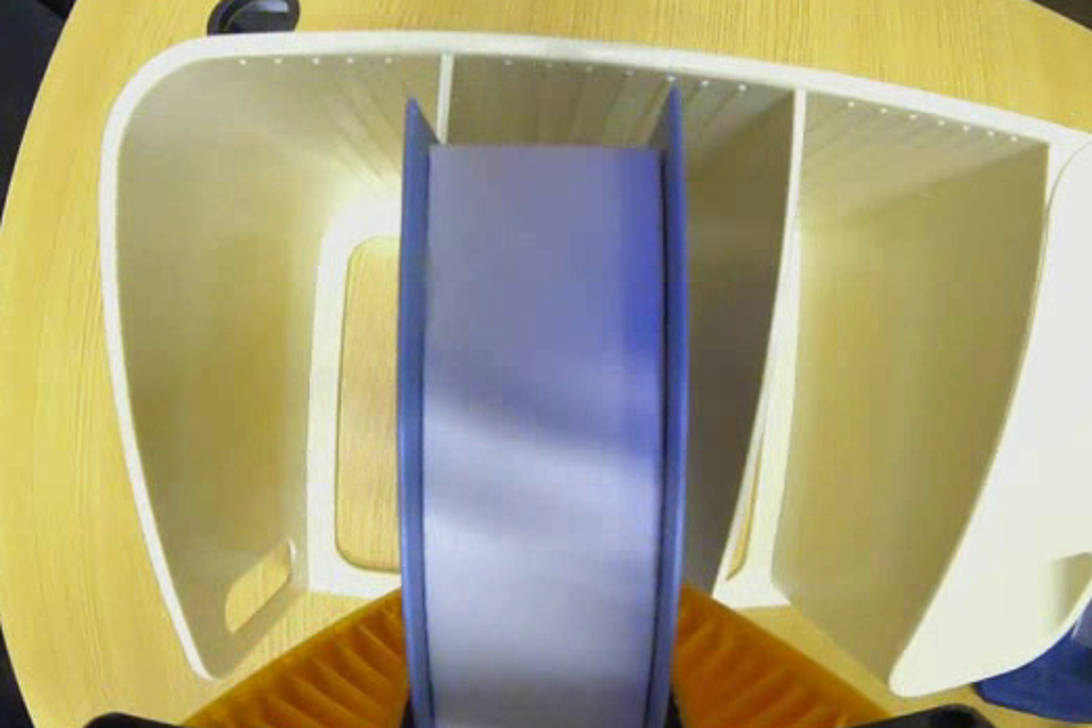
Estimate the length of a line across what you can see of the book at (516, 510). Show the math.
Physical size ≈ 4.5 cm
Edges: (400, 510), (683, 510)
Size in pixels = 683 − 400 = 283 px
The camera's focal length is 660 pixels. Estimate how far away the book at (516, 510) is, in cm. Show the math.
Depth = focal length × physical size ÷ size in pixels = 660 × 4.5 ÷ 283 = 10.5 cm
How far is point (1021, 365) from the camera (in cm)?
14.1
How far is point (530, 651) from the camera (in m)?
0.097
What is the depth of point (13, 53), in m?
0.468
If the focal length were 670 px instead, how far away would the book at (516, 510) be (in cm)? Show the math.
Depth = focal length × physical size ÷ size in pixels = 670 × 4.5 ÷ 283 = 10.7 cm
